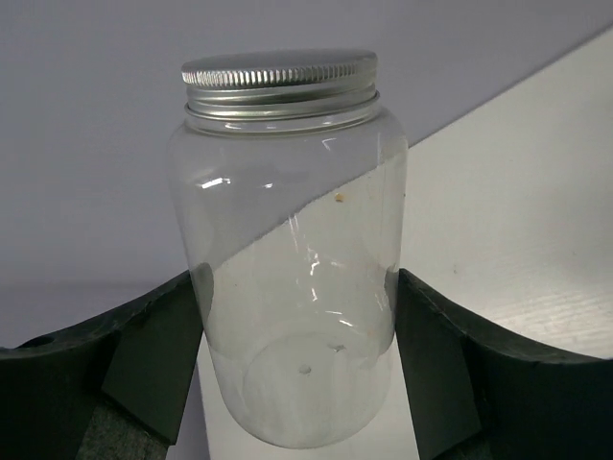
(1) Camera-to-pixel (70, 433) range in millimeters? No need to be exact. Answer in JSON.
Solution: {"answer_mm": 69}
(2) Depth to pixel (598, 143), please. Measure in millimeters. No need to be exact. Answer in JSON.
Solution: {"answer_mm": 290}
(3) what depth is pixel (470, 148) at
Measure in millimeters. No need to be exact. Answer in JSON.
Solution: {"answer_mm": 361}
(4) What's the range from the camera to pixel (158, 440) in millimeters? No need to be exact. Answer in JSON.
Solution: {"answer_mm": 102}
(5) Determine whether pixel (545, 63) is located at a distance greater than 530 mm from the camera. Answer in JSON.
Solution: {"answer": false}
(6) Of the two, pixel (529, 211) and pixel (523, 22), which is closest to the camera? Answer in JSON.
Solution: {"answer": "pixel (523, 22)"}
